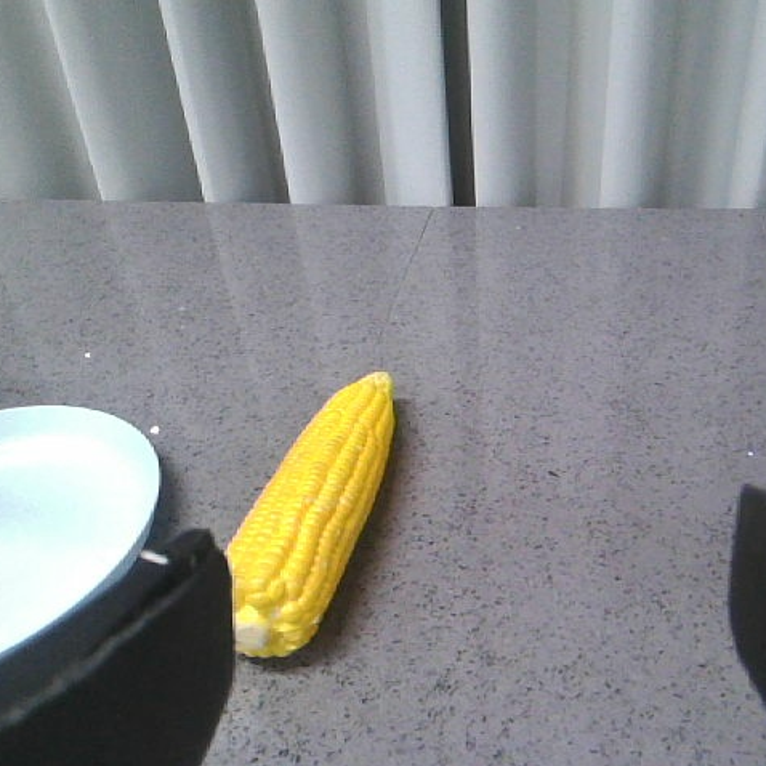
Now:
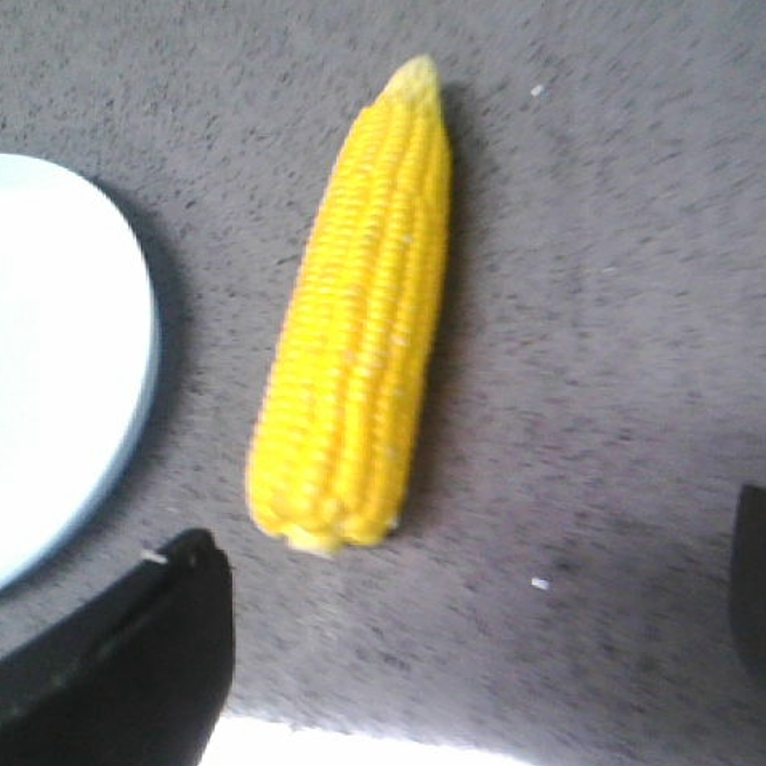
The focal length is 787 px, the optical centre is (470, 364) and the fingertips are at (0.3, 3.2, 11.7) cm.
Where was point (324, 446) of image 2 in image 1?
[281, 545]
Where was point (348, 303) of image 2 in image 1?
[314, 471]
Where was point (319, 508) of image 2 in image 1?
[268, 585]
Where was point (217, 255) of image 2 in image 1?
[208, 483]
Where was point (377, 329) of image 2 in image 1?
[331, 489]
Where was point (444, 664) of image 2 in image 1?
[329, 755]
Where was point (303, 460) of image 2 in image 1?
[264, 552]
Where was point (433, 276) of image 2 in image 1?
[373, 479]
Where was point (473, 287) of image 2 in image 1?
[398, 508]
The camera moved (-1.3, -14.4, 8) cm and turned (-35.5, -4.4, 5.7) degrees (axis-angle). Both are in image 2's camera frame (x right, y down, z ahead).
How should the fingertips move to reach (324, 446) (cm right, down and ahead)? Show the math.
Match in image 1: (281, 545)
Lens distortion: small
With the camera's turn undone = (281, 545) rotated by (35.5, 4.4, -5.7) degrees = (332, 55)
Disparity in y = 55 − 446 = -391 px
Pixels from centre = 55 − 364 = -309 px
Depth = (focal length × move down − pixels from centre × move ahead) ÷ disparity = (787 × (-14.4) − (-309) × 8) ÷ (-391) = (-11332.8 − (-2472)) ÷ (-391) = -8860.8 ÷ (-391) = 22.7 cm
Right of the camera = (x − centre x) × depth ÷ focal length = (324 − 470) × 22.7 ÷ 787 = -4.2 cm
Down from the camera = (y − centre y) × depth ÷ focal length = (446 − 364) × 22.7 ÷ 787 = 2.4 cm
From the fingertips = (right, down, depth) − fingertips = (-4.2, 2.4, 22.7) − (0.3, 3.2, 11.7) = (-4.5, -0.8, 11.0) cm
If I closed now, would that point be between the fingertips? no
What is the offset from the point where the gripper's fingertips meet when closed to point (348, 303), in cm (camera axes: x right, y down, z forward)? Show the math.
Match in image 1: (314, 471)
Lens distortion: small
With the camera's turn undone = (314, 471) rotated by (35.5, 4.4, -5.7) degrees = (350, -33)
Disparity in y = -33 − 303 = -336 px
Pixels from centre = -33 − 364 = -397 px
Depth = (focal length × move down − pixels from centre × move ahead) ÷ disparity = (787 × (-14.4) − (-397) × 8) ÷ (-336) = (-11332.8 − (-3176)) ÷ (-336) = -8156.8 ÷ (-336) = 24.3 cm
Right of the camera = (x − centre x) × depth ÷ focal length = (348 − 470) × 24.3 ÷ 787 = -3.8 cm
Down from the camera = (y − centre y) × depth ÷ focal length = (303 − 364) × 24.3 ÷ 787 = -1.9 cm
From the fingertips = (right, down, depth) − fingertips = (-3.8, -1.9, 24.3) − (0.3, 3.2, 11.7) = (-4.1, -5.1, 12.6) cm
If I closed now, would that point be between the fingertips? no
